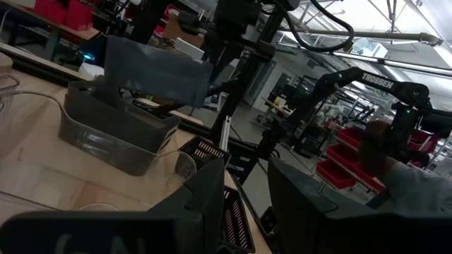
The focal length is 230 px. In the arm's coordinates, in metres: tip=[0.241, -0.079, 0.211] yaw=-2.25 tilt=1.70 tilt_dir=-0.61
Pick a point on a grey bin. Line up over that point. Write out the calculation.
Grey bin: pixel (96, 106)
Going straight down, the gripper lands: below the picture
Error right in the picture ~ -0.215 m
Error up in the picture ~ 0.295 m
Picture right, in the arm's axes = (cos(yaw), sin(yaw)) = (cos(-2.25), sin(-2.25)) = (-0.628, -0.778)
Picture up, in the arm's axes = (-sin(yaw), cos(yaw)) = (0.778, -0.628)
Move = error right * picture right + error up * picture up = -0.215 * (-0.628, -0.778) + 0.295 * (0.778, -0.628) = (0.365, -0.018) m
Goal = tip + move = (0.241, -0.079) + (0.365, -0.018) = (0.606, -0.097) m
Distance to move = sqrt(0.365**2 + (-0.018)**2) = 0.365 m
Lined up before moving (within 0.02 m)? 0.365 >= 0.02, so no
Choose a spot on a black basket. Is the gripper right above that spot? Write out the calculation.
Black basket: pixel (234, 224)
Going straight down, the gripper lands: below the picture
Error right in the picture ~ 0.097 m
Error up in the picture ~ 0.260 m
Picture right, in the arm's axes = (cos(yaw), sin(yaw)) = (cos(-2.25), sin(-2.25)) = (-0.628, -0.778)
Picture up, in the arm's axes = (-sin(yaw), cos(yaw)) = (0.778, -0.628)
Move = error right * picture right + error up * picture up = 0.097 * (-0.628, -0.778) + 0.260 * (0.778, -0.628) = (0.141, -0.239) m
Goal = tip + move = (0.241, -0.079) + (0.141, -0.239) = (0.382, -0.318) m
Distance to move = sqrt(0.141**2 + (-0.239)**2) = 0.277 m
Lined up (within 0.02 m)? 0.277 >= 0.02, so no
